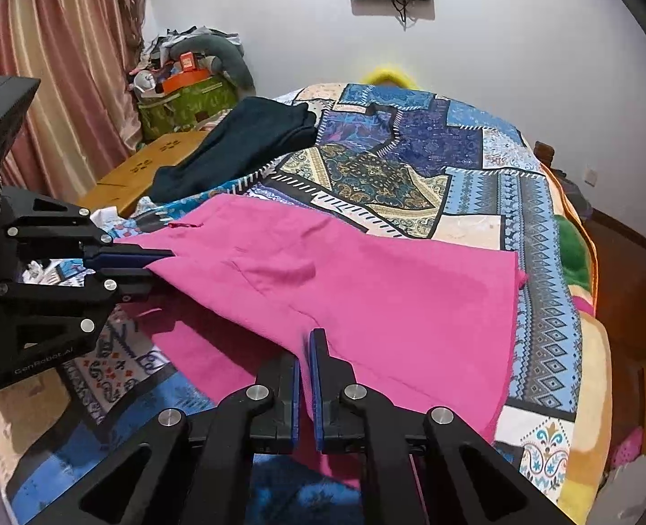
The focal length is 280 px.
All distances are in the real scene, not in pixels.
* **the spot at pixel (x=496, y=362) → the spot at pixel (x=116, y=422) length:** 23.8 cm
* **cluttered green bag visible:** yes
